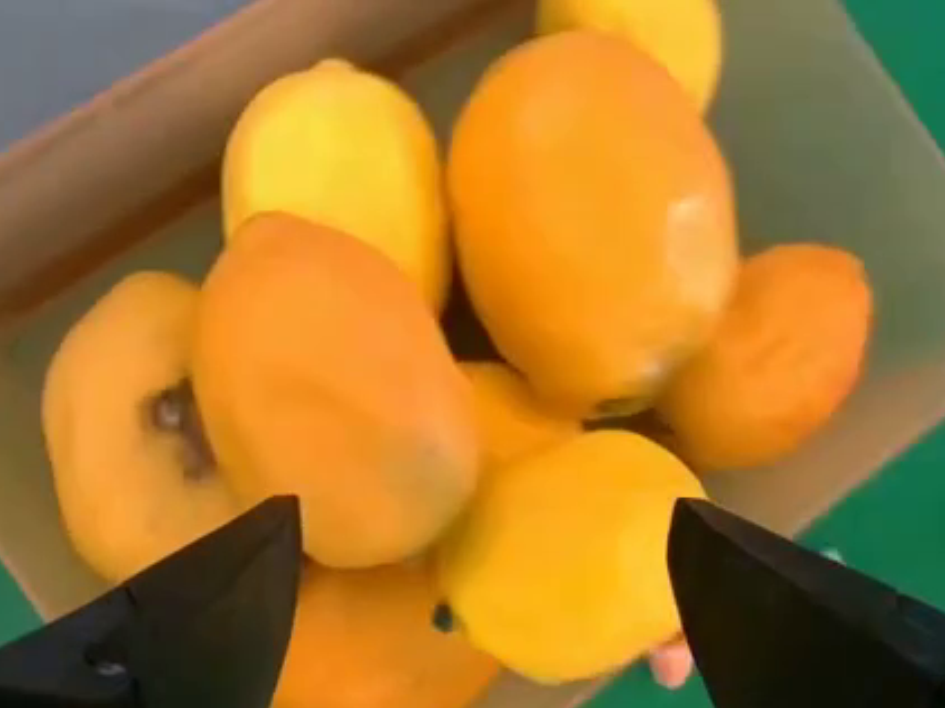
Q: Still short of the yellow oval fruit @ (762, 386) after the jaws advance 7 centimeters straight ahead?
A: yes
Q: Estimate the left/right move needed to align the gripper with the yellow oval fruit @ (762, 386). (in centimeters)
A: 8.3 centimeters right
